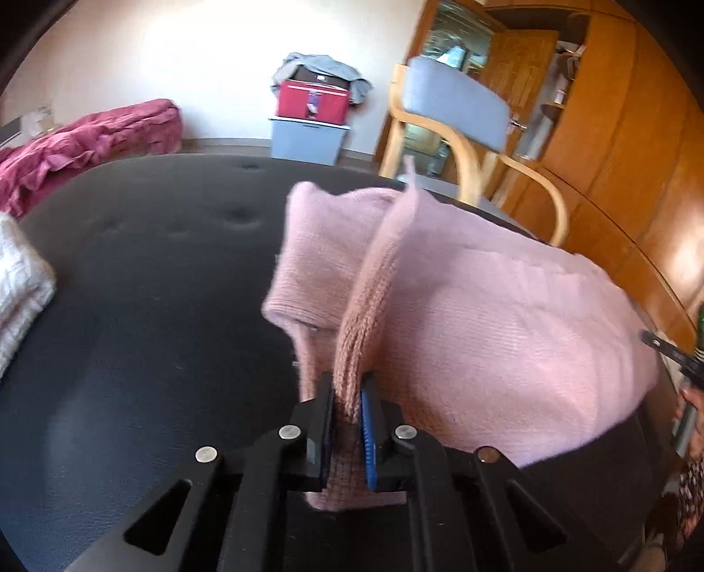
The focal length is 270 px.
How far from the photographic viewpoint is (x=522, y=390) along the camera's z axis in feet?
0.45

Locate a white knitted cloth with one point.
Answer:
(18,282)

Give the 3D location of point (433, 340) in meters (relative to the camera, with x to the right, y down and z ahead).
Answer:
(0.050, 0.019, 0.154)

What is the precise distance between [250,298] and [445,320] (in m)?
0.12

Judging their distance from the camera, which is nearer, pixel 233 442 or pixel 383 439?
pixel 383 439

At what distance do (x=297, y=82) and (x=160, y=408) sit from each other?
2020 mm

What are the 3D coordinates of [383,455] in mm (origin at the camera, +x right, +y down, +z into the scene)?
(10, 43, 69)

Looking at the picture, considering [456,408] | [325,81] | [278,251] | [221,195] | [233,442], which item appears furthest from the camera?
[325,81]

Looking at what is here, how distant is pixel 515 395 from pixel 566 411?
4.7 cm

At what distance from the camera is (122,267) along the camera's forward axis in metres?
0.15

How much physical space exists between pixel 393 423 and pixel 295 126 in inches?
81.01

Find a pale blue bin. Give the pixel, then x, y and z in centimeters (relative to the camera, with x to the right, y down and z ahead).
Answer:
(308, 132), at (-28.1, -126.9, 166.6)

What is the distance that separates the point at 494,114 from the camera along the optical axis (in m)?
0.66

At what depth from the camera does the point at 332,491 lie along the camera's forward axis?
0.09 meters

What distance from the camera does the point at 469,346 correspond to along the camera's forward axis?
0.504 ft

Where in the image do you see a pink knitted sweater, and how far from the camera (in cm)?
(484,317), 17.1 cm

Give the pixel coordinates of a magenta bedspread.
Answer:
[88,137]

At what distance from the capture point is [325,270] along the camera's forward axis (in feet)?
0.52

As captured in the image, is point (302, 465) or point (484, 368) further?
point (484, 368)

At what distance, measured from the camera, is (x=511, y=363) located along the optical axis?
0.15m

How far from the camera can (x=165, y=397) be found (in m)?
0.10
